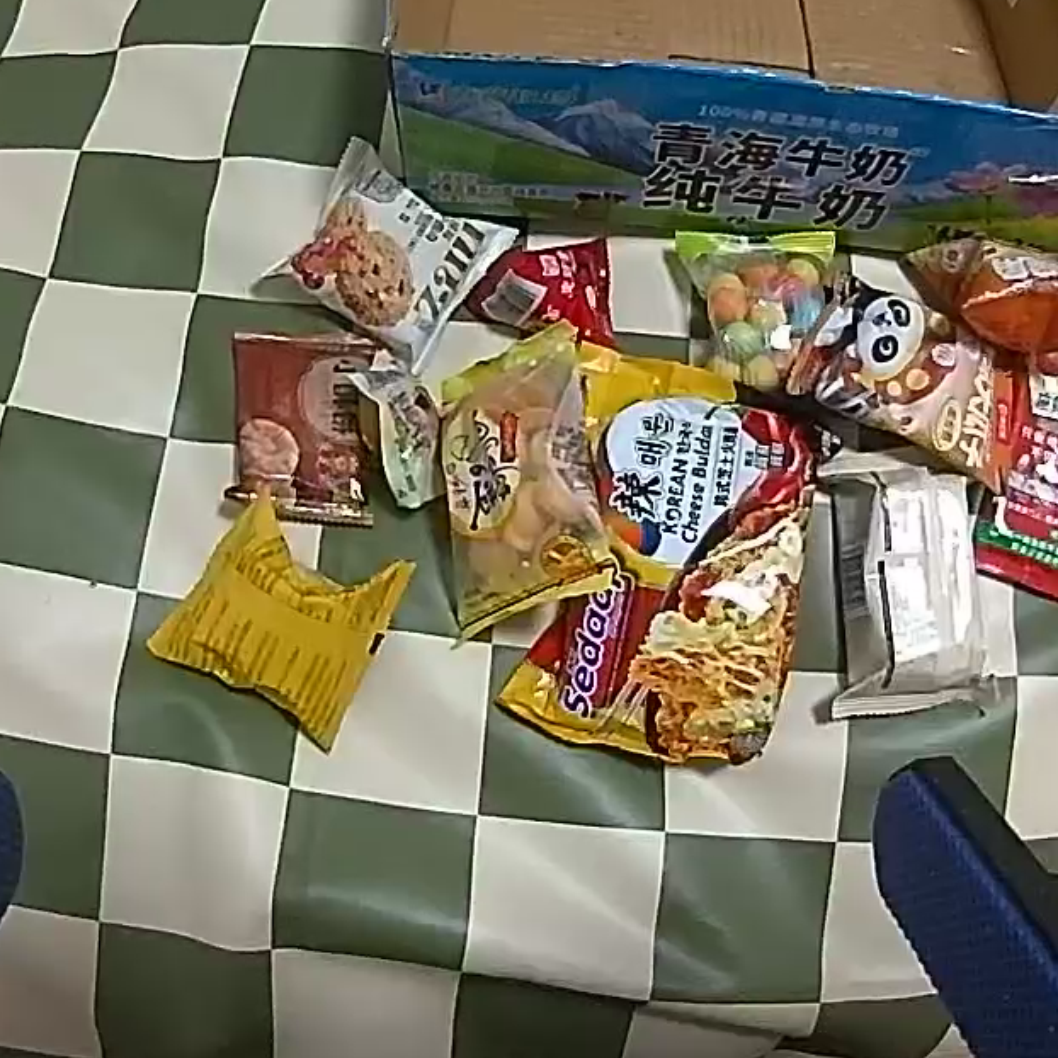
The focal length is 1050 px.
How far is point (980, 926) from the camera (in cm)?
9.1
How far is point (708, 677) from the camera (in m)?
0.399
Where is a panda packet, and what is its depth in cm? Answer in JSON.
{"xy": [905, 369], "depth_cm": 43.2}
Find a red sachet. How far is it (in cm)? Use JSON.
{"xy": [1050, 480], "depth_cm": 42.3}
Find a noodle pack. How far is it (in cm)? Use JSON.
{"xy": [684, 574], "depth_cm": 41.5}
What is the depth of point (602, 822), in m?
0.384
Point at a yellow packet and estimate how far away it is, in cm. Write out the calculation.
Location: (276, 625)
Edges: (200, 572), (372, 658)
Size in pixels = √((372 − 200)² + (658 − 572)²) = 192 px
Actual size ≈ 7.8 cm
Distance from the camera = focal length × actual size ÷ size in pixels = 1050 × 7.8 ÷ 192 = 42.7 cm
